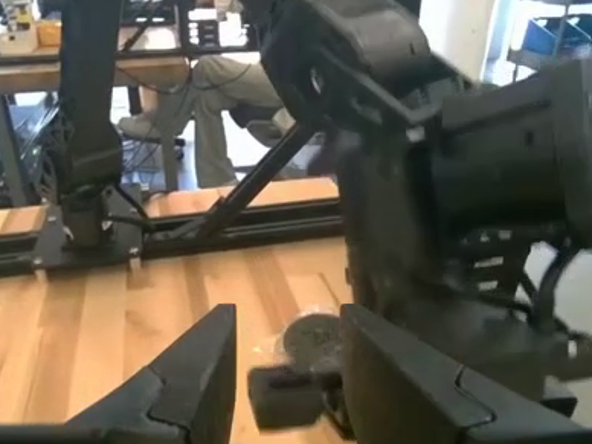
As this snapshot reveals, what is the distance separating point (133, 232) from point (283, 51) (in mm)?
404

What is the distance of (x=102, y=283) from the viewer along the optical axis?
53.8 cm

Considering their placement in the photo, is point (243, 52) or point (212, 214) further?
point (243, 52)

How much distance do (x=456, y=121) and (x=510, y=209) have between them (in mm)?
42

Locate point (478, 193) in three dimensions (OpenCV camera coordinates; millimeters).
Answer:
(73, -12, 208)

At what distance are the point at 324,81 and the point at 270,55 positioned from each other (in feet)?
0.112

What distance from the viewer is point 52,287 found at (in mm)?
527

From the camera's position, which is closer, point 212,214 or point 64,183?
point 64,183

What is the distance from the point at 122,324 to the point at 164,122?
1.708 meters

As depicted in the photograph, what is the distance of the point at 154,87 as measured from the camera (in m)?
1.718

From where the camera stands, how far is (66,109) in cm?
46.1

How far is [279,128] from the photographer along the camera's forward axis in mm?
2160

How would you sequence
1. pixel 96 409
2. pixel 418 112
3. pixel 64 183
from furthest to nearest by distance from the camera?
pixel 64 183 > pixel 418 112 > pixel 96 409

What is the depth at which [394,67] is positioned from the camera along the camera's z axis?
237 mm

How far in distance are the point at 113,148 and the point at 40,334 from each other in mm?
204

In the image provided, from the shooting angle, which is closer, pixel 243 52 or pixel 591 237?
pixel 591 237

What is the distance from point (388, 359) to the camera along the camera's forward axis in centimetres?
7.9

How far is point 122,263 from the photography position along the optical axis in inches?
22.53

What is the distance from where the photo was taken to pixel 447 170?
0.216m

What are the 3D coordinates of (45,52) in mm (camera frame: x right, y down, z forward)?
(-939, -635, 1784)

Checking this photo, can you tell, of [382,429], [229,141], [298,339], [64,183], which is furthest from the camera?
[229,141]

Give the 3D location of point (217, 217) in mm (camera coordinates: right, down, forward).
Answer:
(-95, -5, 590)

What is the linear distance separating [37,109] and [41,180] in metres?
2.140
